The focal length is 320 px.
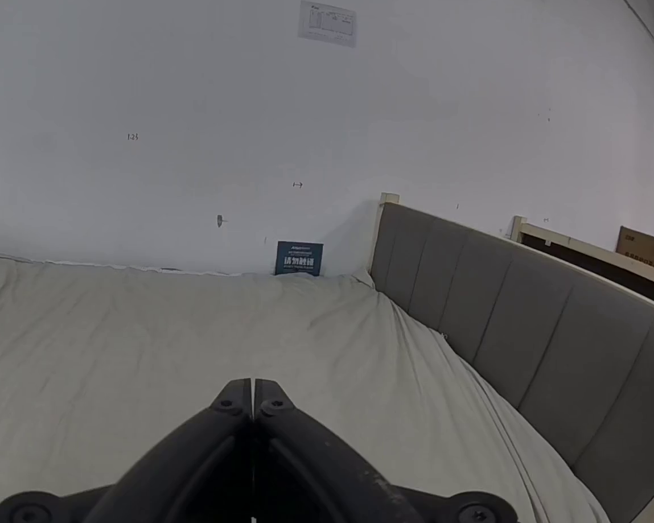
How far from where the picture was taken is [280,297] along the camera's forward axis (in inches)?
37.62

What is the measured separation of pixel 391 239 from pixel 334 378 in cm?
60.8

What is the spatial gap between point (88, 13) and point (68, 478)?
1.37 meters

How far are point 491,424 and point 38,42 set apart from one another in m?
1.73

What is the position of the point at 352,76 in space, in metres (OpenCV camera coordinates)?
(0.120, -0.687, 1.092)

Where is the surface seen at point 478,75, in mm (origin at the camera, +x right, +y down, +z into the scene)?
(743, -825, 1251)

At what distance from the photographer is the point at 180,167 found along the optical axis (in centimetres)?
100.3

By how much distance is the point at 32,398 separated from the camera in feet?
1.10

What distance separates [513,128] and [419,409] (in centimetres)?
146.4

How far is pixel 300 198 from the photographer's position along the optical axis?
1171 millimetres

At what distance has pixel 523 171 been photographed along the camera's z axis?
1.47 m

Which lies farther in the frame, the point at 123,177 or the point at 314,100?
the point at 314,100

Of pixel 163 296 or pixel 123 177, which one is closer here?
pixel 163 296

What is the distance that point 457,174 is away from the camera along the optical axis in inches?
53.26

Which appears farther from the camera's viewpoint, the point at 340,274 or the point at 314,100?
the point at 340,274

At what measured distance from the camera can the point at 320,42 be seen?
3.340 feet

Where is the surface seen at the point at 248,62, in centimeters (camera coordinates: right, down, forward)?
(-24.8, -69.5, 96.5)

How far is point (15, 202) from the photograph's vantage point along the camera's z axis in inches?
32.05

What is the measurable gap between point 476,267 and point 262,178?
2.510ft

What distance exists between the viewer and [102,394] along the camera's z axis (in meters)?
0.41

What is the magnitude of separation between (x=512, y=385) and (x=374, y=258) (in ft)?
2.37
